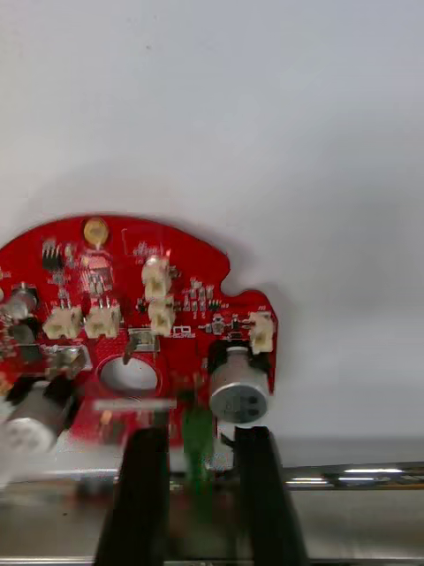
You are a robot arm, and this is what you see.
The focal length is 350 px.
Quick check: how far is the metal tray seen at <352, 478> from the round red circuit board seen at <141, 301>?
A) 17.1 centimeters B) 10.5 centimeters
B) 10.5 centimeters
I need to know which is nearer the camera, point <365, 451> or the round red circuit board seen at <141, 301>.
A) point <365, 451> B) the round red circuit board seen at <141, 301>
B) the round red circuit board seen at <141, 301>
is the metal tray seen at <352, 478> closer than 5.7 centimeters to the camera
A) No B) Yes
A) No
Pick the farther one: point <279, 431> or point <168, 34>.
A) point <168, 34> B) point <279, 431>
B) point <279, 431>
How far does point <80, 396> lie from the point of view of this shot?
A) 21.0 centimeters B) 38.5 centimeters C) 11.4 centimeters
C) 11.4 centimeters
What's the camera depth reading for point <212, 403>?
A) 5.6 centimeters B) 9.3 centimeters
B) 9.3 centimeters
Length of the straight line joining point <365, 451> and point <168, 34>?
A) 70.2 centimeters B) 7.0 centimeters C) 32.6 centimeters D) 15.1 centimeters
D) 15.1 centimeters
